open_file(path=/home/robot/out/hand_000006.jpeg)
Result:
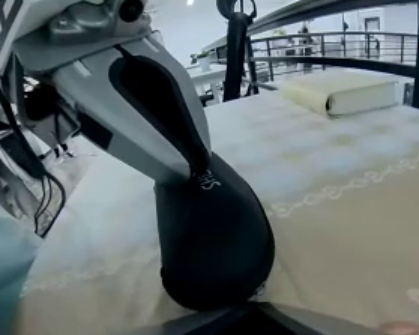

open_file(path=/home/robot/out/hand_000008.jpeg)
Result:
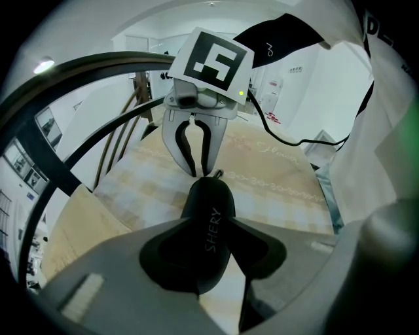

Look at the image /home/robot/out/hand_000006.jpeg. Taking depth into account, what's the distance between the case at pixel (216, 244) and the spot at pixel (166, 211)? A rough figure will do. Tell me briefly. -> Just about 4 cm.
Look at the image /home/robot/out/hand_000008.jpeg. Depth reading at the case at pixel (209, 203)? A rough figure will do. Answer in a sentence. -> Its depth is about 11 cm.
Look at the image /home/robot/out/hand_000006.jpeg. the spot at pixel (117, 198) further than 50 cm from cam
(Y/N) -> N.
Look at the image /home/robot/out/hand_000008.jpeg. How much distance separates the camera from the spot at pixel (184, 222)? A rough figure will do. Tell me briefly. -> 9 cm or so.
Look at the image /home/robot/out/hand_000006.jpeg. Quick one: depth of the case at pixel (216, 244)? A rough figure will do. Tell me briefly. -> Somewhere near 12 cm.
